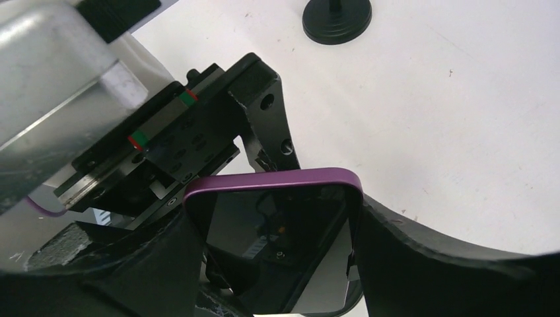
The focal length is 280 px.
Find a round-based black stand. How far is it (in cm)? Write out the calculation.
Position in the image: (337, 19)
Edge pixels: (303, 22), (369, 22)
Span in pixels = 369 − 303 = 66 px
True span ≈ 10.6 cm
Distance = focal length × true span ÷ span in pixels = 280 × 10.6 ÷ 66 = 45.0 cm
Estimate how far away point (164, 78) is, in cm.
11.1
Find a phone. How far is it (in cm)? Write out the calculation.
Position in the image: (275, 219)
Edge pixels: (206, 247), (351, 238)
Span in pixels = √((351 − 206)² + (247 − 238)²) = 145 px
True span ≈ 6.2 cm
Distance = focal length × true span ÷ span in pixels = 280 × 6.2 ÷ 145 = 12.0 cm
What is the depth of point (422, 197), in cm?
33.5
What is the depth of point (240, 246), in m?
0.121
